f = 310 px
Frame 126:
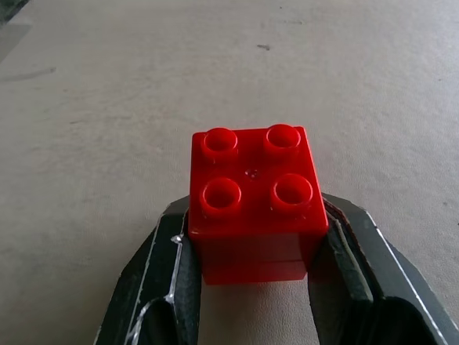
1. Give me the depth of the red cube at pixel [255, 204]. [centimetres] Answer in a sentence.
I'd estimate 7.2 cm.
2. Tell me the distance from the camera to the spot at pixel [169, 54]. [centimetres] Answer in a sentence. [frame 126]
I'd say 18.1 cm.
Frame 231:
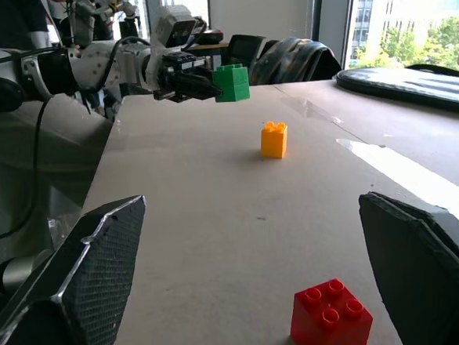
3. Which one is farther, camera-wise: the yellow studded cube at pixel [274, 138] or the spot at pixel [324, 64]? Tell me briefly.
The spot at pixel [324, 64], I'd say.
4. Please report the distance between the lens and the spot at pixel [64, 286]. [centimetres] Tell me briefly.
5.7 cm.
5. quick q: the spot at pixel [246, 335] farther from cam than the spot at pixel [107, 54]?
no
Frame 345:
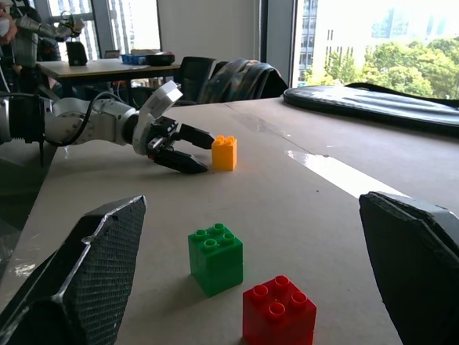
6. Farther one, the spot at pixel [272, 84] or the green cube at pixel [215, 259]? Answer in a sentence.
The spot at pixel [272, 84] is the more distant one.
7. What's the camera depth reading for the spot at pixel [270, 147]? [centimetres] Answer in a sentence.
It's 50.6 cm away.
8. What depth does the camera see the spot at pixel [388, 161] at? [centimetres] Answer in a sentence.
It's roughly 43.2 cm from the lens.
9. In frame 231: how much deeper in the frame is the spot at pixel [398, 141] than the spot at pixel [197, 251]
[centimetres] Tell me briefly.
by 18.0 cm
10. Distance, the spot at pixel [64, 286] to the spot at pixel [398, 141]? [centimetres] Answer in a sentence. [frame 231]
They're about 48.0 cm apart.
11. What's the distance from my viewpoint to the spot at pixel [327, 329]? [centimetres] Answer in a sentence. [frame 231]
The camera is 15.8 cm from the spot at pixel [327, 329].
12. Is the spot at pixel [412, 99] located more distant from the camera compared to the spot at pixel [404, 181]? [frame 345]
yes
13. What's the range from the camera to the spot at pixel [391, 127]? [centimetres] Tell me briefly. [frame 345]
Roughly 60.3 cm from the viewpoint.
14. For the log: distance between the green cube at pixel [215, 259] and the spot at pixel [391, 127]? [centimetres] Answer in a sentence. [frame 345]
They're about 52.8 cm apart.
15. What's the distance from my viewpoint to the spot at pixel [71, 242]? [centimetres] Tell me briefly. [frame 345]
Somewhere near 6.9 cm.
